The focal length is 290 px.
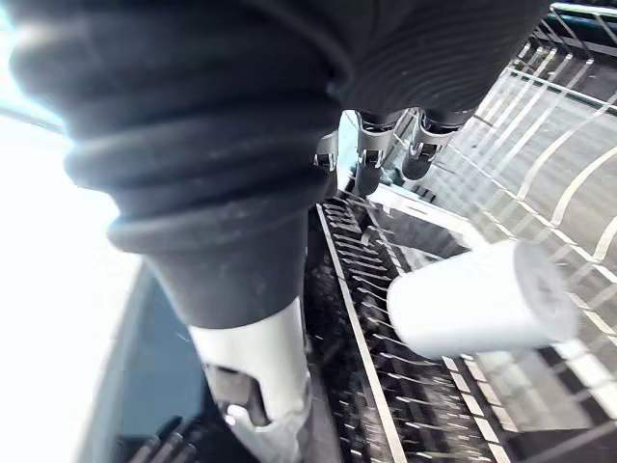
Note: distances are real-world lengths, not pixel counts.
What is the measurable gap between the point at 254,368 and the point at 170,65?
6.3cm

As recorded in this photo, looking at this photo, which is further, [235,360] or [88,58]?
[235,360]

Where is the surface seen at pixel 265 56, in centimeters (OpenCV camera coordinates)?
(-0.5, -2.6, 4.1)

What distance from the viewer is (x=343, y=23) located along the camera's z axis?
44mm

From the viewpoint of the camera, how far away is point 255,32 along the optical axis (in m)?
0.04

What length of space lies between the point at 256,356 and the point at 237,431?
0.03 m

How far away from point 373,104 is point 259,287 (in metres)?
0.05

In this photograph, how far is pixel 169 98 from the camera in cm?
4.1

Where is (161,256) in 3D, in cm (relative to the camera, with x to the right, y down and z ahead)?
(-2.6, 0.2, 5.5)

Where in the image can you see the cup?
[471,300]

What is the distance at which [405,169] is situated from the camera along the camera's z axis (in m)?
0.17

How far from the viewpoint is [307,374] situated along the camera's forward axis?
8.3cm

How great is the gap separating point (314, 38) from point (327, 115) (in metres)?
0.01

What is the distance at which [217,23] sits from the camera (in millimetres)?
36

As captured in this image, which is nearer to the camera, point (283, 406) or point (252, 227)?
point (252, 227)

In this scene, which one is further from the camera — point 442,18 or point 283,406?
point 283,406

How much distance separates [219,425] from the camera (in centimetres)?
17.4

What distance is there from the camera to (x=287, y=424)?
7.8cm
